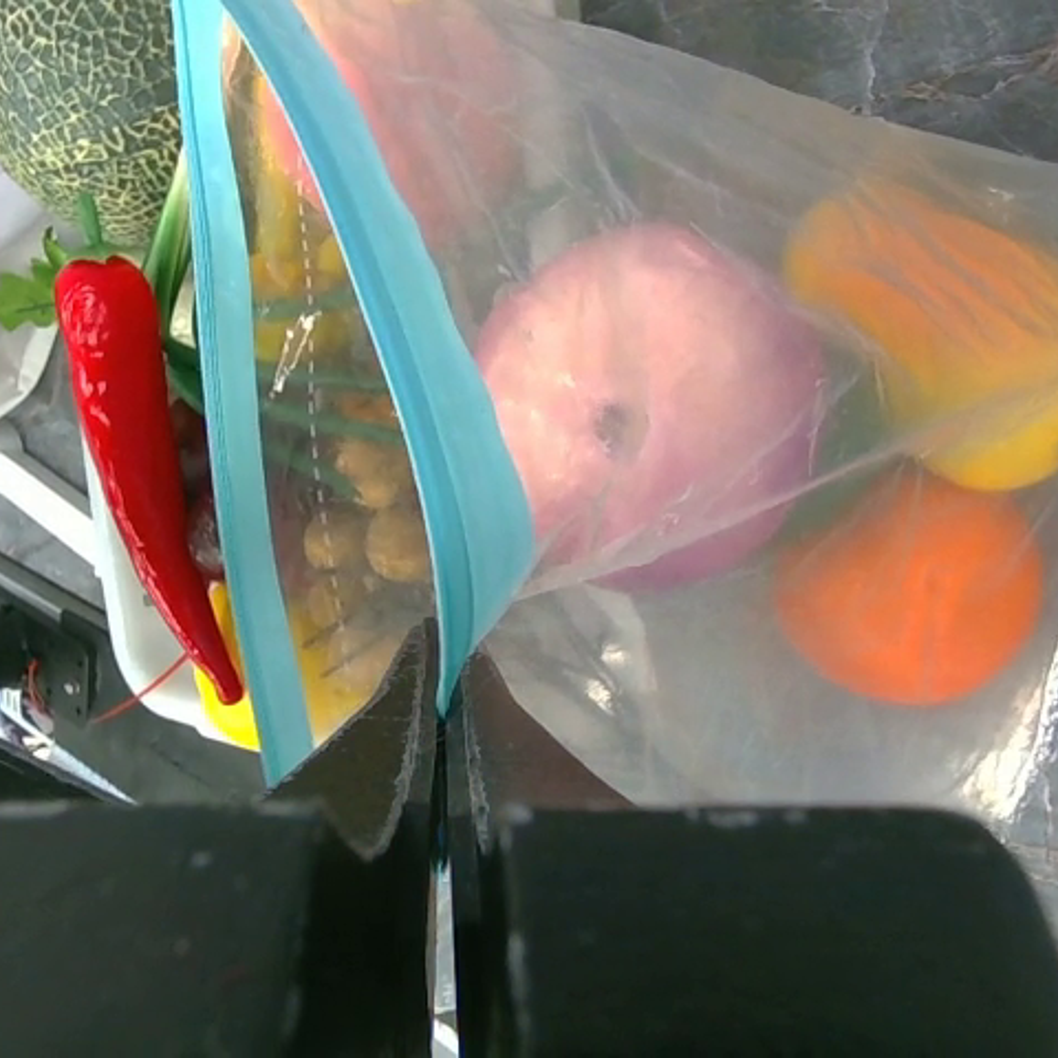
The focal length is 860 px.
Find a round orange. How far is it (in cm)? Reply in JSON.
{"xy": [913, 596], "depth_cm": 30.4}
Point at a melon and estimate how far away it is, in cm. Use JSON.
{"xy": [67, 82], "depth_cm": 28.5}
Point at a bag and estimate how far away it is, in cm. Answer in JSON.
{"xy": [664, 373], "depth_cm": 29.7}
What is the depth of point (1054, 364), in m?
0.277
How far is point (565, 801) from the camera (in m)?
0.078
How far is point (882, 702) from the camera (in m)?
0.314
